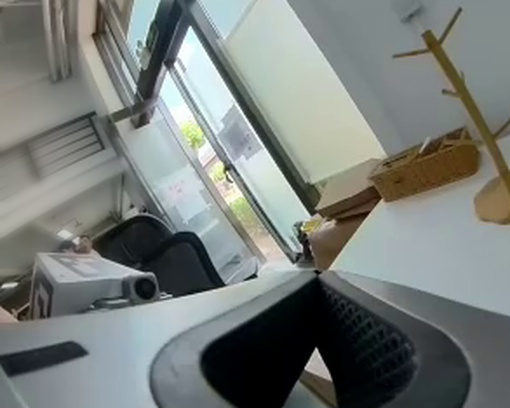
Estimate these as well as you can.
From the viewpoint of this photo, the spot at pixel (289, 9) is 1205mm away.
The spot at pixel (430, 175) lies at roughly 577mm from the camera.
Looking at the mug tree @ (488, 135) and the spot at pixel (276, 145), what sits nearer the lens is the mug tree @ (488, 135).
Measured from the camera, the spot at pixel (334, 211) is 974mm away.
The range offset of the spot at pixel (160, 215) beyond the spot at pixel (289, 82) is 1403mm.
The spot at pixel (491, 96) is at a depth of 549mm.
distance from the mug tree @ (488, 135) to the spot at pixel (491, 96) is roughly 463mm
